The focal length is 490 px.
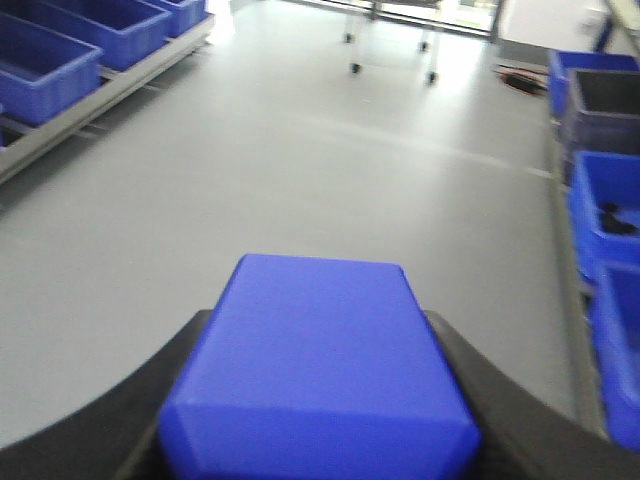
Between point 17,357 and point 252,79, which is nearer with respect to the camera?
point 17,357

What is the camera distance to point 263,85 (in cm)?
253.4

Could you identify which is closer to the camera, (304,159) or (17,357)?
(17,357)

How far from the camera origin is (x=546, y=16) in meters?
3.001

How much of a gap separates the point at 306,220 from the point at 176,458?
1.643m

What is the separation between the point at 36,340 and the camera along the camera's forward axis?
1.263 m

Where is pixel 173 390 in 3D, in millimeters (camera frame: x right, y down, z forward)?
(-24, 28, 83)

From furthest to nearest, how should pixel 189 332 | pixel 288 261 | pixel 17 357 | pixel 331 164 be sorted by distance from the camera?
pixel 331 164 → pixel 17 357 → pixel 288 261 → pixel 189 332

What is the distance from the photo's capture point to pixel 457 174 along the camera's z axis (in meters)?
2.019

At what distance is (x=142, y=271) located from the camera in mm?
1471

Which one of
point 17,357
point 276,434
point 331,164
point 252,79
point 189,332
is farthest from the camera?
point 252,79

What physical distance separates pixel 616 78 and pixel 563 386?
105.1cm

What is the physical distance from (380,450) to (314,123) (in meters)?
2.242

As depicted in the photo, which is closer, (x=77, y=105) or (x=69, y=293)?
(x=69, y=293)

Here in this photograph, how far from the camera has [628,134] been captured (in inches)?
59.64

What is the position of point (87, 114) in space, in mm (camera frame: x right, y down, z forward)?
(-850, -397, 1831)

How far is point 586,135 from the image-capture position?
1564 millimetres

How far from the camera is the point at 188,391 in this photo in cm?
8.1

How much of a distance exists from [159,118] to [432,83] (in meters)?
1.447

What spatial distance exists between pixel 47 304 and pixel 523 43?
2.988 metres

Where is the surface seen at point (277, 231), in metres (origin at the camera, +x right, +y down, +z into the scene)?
(-0.140, 0.030, 1.664)

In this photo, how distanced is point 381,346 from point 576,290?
1.336m

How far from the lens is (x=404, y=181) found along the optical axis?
1955 millimetres
